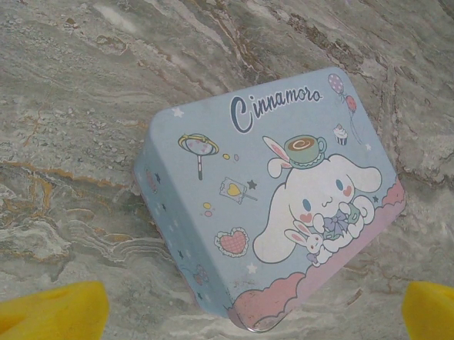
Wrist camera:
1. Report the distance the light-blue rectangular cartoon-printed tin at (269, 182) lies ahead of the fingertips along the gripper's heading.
around 3.7 in
